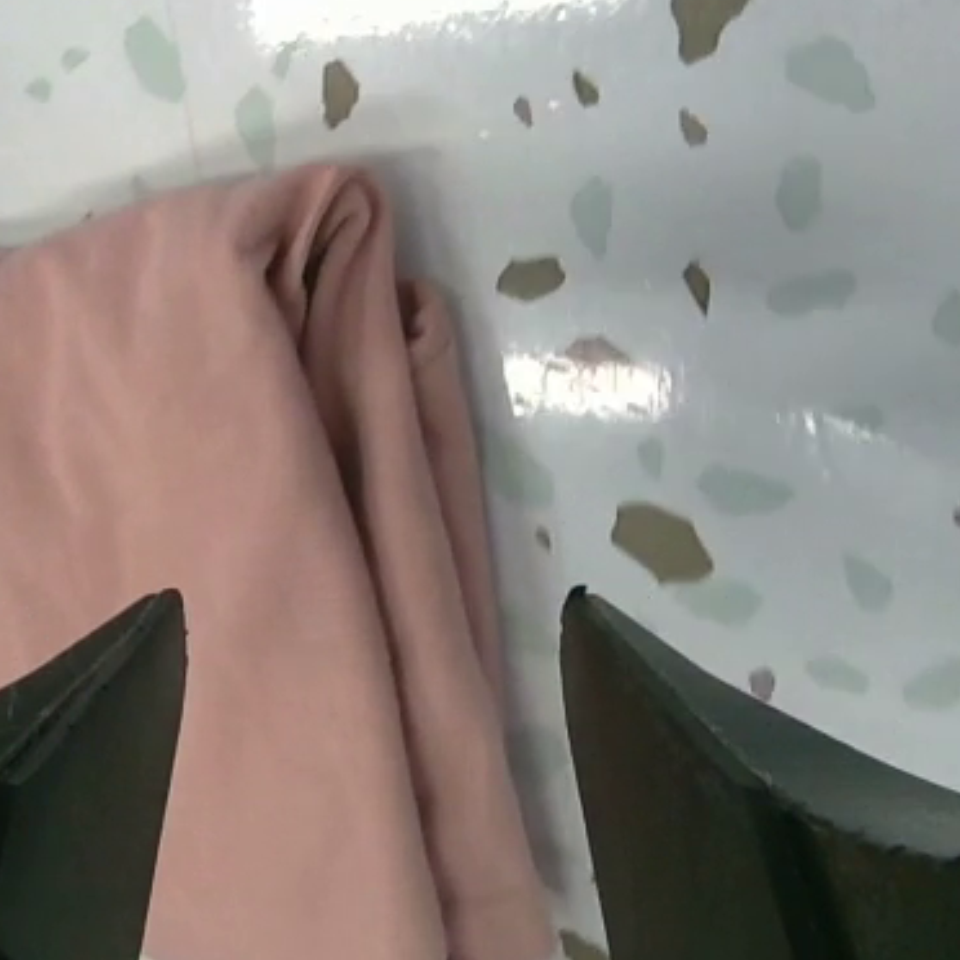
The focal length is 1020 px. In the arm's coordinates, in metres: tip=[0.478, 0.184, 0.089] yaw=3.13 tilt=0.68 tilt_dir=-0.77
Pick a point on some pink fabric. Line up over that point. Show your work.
Pink fabric: pixel (194, 396)
Where the gripper would land: (554, 452)
Error right in the image: about -0.065 m
Error up in the image: about 0.010 m
Image right, in the arm's axes = (cos(yaw), sin(yaw)) = (cos(3.13), sin(3.13)) = (-1.000, 0.012)
Image up, in the arm's axes = (-sin(yaw), cos(yaw)) = (-0.012, -1.000)
Move = error right * image right + error up * image up = -0.065 * (-1.000, 0.012) + 0.010 * (-0.012, -1.000) = (0.065, -0.011) m
Goal = tip + move = (0.478, 0.184) + (0.065, -0.011) = (0.543, 0.173) m
Distance to move = sqrt(0.065^2 + (-0.011)^2) = 0.066 m
Lined up to begin with (within 0.02 m)? 0.066 >= 0.02, so no
